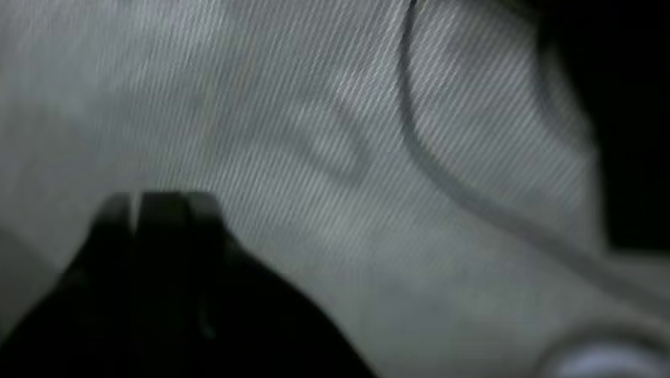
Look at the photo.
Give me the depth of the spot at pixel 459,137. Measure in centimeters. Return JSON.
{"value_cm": 60.9}
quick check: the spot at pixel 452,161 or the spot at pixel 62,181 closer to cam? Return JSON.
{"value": "spot at pixel 452,161"}
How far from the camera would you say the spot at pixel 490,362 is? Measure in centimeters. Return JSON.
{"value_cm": 74.6}
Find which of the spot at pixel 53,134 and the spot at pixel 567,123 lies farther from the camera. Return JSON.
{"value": "spot at pixel 53,134"}
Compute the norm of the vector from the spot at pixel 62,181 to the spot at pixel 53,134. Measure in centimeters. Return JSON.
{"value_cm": 6.4}
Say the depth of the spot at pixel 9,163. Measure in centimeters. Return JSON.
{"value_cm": 77.3}
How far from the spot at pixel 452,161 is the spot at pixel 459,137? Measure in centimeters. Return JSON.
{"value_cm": 2.3}
